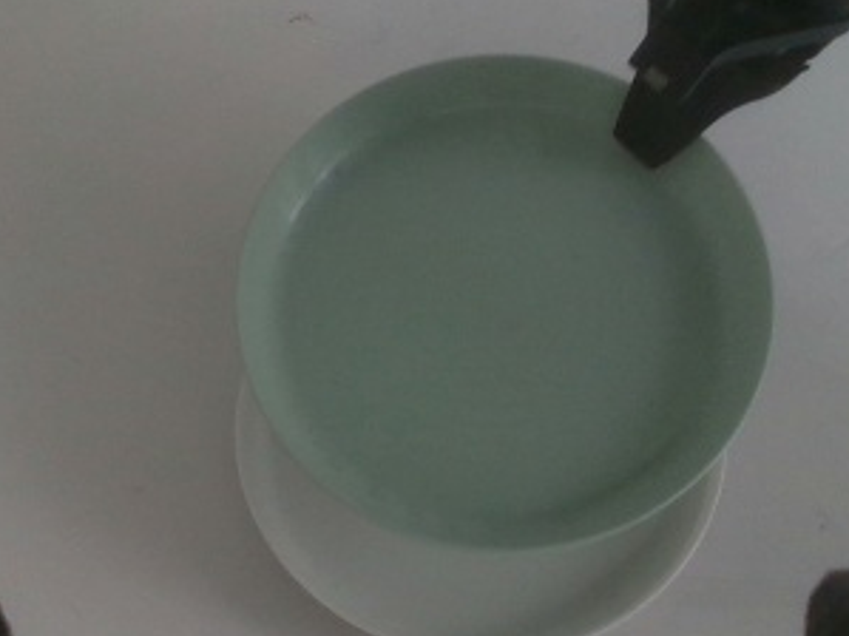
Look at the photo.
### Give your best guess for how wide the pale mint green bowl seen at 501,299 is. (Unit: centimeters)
17.8 cm

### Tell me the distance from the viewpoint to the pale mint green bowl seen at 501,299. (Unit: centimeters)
45.7 cm

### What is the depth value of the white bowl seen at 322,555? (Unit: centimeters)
48.6 cm

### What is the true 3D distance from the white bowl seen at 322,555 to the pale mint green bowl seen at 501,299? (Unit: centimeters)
11.9 cm

